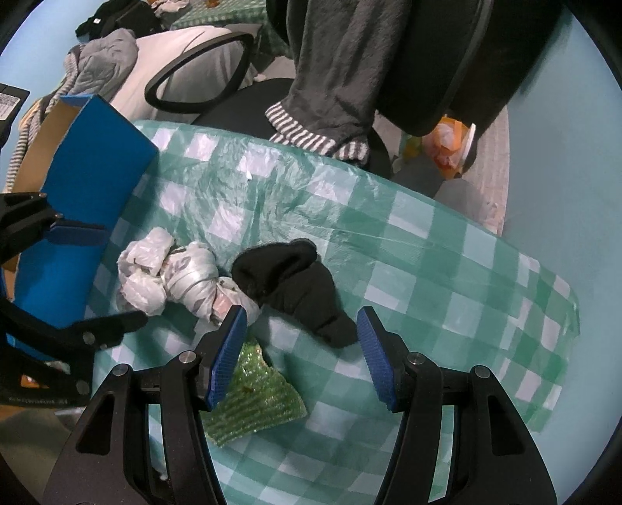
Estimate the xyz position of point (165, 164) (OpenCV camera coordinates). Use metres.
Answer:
(-0.148, -0.095, 0.219)

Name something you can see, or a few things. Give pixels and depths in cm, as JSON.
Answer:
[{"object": "grey garment", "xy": [341, 78], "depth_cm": 35.6}]

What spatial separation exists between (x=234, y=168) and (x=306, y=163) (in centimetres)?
6.6

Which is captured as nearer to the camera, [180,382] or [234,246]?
[180,382]

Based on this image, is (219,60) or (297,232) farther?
(219,60)

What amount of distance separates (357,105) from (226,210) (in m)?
0.324

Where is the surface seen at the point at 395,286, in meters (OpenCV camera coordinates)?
(0.072, 0.026, 0.171)

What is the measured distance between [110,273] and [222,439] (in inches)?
8.19

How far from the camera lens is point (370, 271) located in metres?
0.176

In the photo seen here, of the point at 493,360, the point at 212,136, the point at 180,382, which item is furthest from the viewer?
the point at 212,136

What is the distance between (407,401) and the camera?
6.1 cm

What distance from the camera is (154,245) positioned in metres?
0.164

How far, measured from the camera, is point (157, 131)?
233 millimetres

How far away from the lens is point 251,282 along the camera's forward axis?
0.501 feet

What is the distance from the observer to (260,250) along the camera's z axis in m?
0.151

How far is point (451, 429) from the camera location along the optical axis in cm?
13.8

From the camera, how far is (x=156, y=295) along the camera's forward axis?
147 millimetres

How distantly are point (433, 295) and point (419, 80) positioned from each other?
29.5 centimetres
